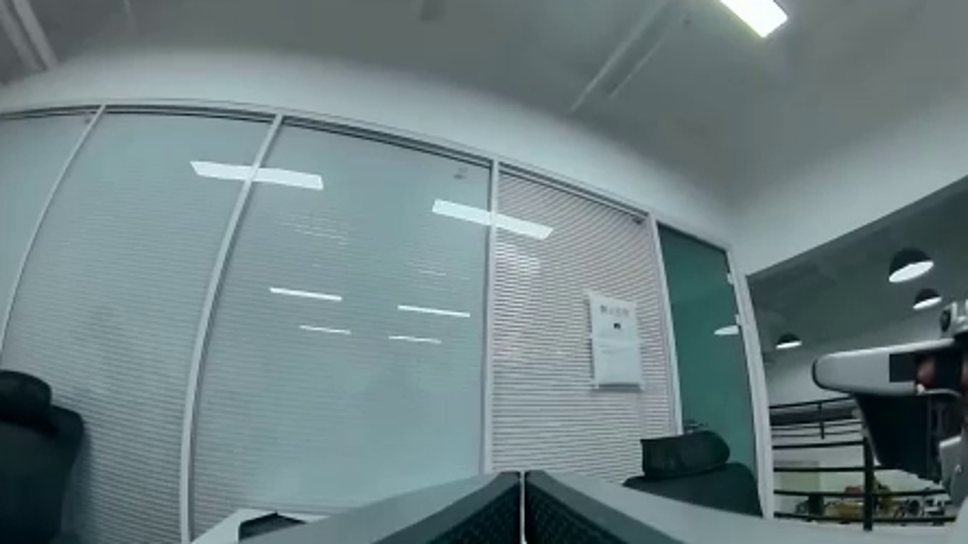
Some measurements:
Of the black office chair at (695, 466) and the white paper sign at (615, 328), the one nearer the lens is the black office chair.
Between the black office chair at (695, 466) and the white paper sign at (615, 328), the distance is 77cm.
